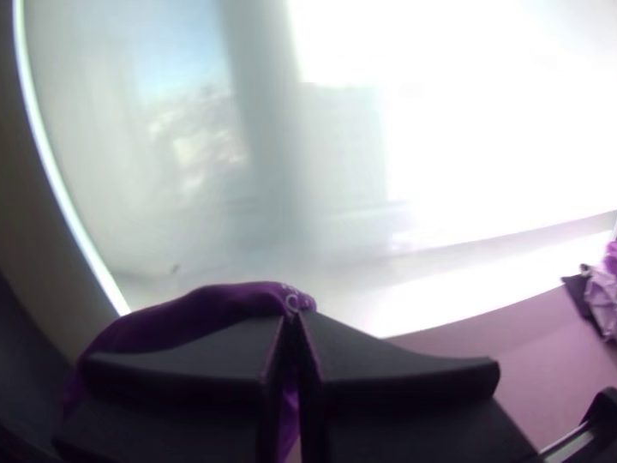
Camera distance of the spot at (431, 174)? About 59.0 cm
Camera distance of the spot at (248, 271)? About 67.4 cm
Camera distance of the spot at (489, 56)? About 46.4 cm
Camera distance of the spot at (408, 309)? About 69.0 cm
Camera distance of the spot at (503, 74)? About 48.2 cm
Camera distance of the spot at (245, 117)? About 51.6 cm
Please verify whether the lens is less than 41 cm from the spot at (516, 264). (Y/N) N
Can you measure the spot at (489, 56) to the spot at (431, 174)? About 31.1 cm
